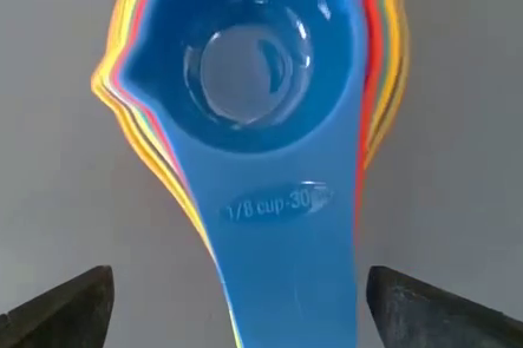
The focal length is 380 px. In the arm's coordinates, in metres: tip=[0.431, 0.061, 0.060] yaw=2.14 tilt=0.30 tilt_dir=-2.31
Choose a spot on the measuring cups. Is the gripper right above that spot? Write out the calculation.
Measuring cups: at (263, 153)
Spot straight below the gripper: (243, 283)
Error right in the picture ≈ 0.005 m
Error up in the picture ≈ 0.036 m
Picture right, in the arm's axes = (cos(yaw), sin(yaw)) = (cos(2.14), sin(2.14)) = (-0.539, 0.842)
Picture up, in the arm's axes = (-sin(yaw), cos(yaw)) = (-0.842, -0.539)
Move = error right × picture right + error up × picture up = 0.005 × (-0.539, 0.842) + 0.036 × (-0.842, -0.539) = (-0.033, -0.015) m
New position = tip + move = (0.431, 0.061) + (-0.033, -0.015) = (0.398, 0.046) m
Distance to move = √((-0.033)² + (-0.015)²) = 0.036 m
Lined up (within 0.02 m)? 0.036 ≥ 0.02, so no
